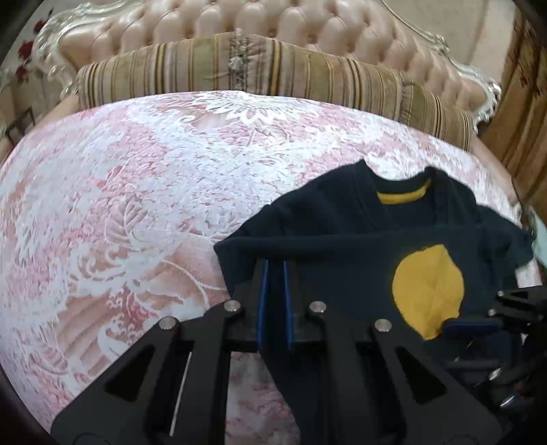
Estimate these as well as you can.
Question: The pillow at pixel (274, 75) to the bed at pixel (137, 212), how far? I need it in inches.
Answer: Looks like 18.7 inches.

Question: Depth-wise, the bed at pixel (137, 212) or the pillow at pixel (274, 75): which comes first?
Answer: The bed sits closer.

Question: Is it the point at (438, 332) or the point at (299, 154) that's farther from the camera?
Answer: The point at (299, 154) is the farther one.

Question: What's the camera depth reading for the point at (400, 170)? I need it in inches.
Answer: 9.4 inches or so.

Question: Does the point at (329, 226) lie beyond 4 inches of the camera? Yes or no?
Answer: Yes.

